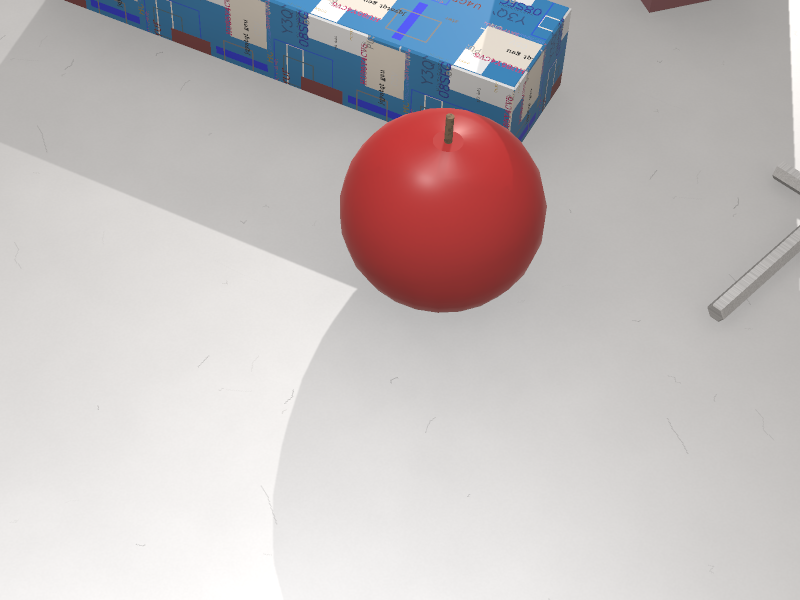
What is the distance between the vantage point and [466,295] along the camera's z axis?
19.10 inches

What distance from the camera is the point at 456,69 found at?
53.7cm

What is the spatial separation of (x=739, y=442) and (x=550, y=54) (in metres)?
0.156

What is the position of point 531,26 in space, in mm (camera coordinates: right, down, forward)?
(45, -95, 551)

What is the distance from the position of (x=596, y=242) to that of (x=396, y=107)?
87 mm

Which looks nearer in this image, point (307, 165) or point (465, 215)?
point (465, 215)

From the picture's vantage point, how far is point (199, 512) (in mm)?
462

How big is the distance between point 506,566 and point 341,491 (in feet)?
0.175

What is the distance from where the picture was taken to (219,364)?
1.631 feet

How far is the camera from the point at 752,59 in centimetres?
60.1

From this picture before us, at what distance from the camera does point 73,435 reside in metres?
0.478

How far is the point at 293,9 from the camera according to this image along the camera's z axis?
554 mm

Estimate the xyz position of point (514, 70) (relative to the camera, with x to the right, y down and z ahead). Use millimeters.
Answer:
(38, -77, 536)

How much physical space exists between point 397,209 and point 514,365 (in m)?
0.066

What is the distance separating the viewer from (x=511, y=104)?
0.536 m

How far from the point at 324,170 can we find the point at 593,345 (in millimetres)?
116

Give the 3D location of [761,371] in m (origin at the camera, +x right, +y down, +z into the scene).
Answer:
(0.114, 0.023, 0.503)

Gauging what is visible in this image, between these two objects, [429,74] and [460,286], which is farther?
[429,74]

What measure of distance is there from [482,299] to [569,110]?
0.116m

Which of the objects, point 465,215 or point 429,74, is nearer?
point 465,215

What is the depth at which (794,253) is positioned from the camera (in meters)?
0.531
